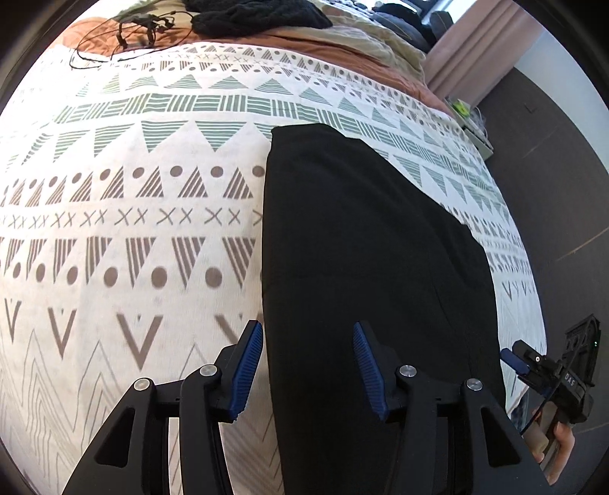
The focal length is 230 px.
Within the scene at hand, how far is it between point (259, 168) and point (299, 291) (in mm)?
155

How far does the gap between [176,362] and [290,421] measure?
0.292ft

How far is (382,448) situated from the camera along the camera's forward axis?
120 mm

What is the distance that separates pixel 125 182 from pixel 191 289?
0.143 m

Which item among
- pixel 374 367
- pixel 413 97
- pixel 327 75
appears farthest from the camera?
pixel 413 97

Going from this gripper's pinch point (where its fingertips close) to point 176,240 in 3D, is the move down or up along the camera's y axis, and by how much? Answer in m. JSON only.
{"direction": "up", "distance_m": 0.055}

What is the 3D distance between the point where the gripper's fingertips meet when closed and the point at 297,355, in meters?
0.024

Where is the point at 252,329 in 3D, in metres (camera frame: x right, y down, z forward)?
(-0.025, 0.032, 0.108)

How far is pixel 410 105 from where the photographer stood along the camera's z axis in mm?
523

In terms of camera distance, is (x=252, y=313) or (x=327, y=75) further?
(x=327, y=75)

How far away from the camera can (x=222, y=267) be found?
0.590 feet

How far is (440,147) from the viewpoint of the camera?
47.9 centimetres

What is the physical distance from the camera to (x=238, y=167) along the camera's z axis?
0.230m

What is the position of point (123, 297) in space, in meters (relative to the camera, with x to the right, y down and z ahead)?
(-0.139, 0.026, 0.140)

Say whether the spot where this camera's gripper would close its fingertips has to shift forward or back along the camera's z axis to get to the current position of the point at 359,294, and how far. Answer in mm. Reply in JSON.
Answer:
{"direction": "forward", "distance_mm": 39}

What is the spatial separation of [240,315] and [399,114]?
59.7cm

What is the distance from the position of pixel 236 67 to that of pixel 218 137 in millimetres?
269

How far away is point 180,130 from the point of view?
0.229 meters

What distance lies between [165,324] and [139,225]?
9.3 centimetres

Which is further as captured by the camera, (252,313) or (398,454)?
(252,313)

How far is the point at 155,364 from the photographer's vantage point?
5.16 inches

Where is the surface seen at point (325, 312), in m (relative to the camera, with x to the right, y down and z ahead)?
(0.014, 0.033, 0.155)

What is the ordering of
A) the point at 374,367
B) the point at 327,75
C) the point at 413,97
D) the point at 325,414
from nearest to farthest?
the point at 374,367
the point at 325,414
the point at 327,75
the point at 413,97

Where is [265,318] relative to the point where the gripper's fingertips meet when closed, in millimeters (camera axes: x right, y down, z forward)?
(-26, 3, 25)

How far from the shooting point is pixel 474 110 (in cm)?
108.8

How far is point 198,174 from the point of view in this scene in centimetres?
21.0

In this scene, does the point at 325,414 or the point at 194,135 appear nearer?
the point at 325,414
